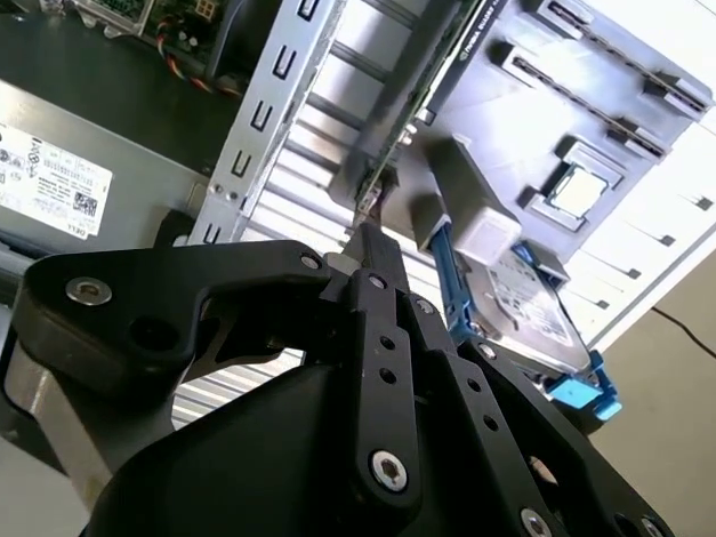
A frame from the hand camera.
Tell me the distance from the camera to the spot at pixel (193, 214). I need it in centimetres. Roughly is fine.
Approx. 21 centimetres.

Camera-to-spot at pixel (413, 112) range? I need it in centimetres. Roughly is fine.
Approx. 26 centimetres.

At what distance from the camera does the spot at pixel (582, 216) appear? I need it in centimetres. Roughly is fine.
Approx. 37 centimetres.

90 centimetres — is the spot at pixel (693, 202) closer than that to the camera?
Yes.

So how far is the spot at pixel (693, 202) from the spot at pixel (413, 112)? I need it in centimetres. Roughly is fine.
Approx. 28 centimetres.

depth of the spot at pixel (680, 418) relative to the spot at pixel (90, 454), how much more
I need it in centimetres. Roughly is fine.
Approx. 168 centimetres.

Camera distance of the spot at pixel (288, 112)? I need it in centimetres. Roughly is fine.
Approx. 19 centimetres.

